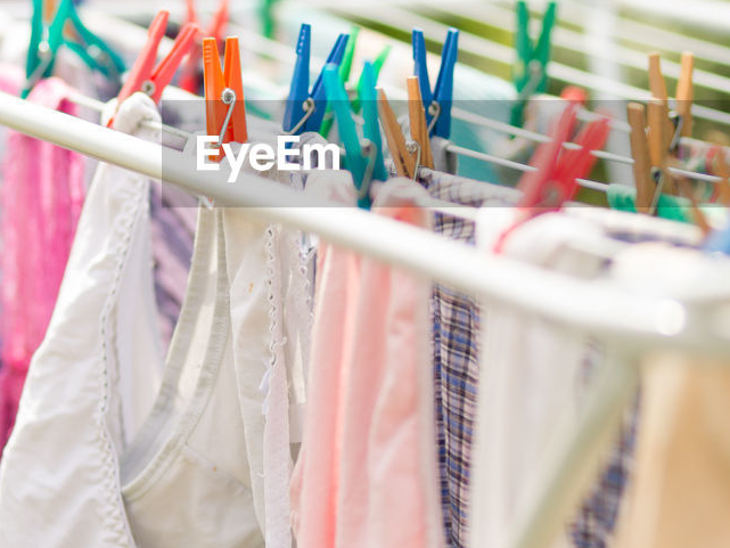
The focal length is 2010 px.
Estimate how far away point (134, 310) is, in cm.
101.3
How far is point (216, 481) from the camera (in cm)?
98.5
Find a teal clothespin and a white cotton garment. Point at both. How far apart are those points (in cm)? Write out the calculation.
Teal clothespin: at (350, 136), depth ≈ 97.0 cm
White cotton garment: at (206, 436), depth ≈ 97.4 cm
Gap across the image ≈ 16.1 cm
Depth gap = 97.4 - 97.0 = 0.4 cm
Total distance = sqrt(gap across the image^2 + depth gap^2) = sqrt(16.1^2 + 0.4^2) = 16.1 cm
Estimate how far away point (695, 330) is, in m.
0.734
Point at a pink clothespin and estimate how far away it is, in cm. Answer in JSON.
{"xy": [560, 162], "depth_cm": 91.6}
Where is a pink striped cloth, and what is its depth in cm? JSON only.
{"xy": [27, 280], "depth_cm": 108.6}
